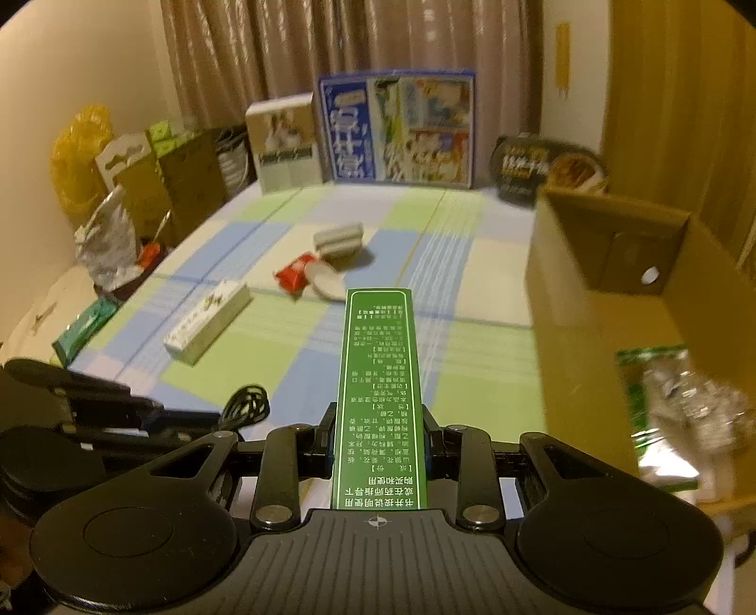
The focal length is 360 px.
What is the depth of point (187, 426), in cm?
18.2
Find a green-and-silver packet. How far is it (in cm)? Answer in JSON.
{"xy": [671, 407], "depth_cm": 18.9}
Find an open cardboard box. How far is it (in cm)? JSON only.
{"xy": [610, 294], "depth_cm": 38.1}
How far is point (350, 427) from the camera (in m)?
0.106
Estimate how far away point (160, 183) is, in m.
0.995
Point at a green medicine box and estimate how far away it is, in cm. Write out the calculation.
Position in the image: (378, 379)
Edges: (338, 399), (421, 399)
Size in the image = 421 − 338 = 83 px
Actual size ≈ 2.7 cm
Distance = focal length × actual size ÷ size in the image = 360 × 2.7 ÷ 83 = 11.7 cm
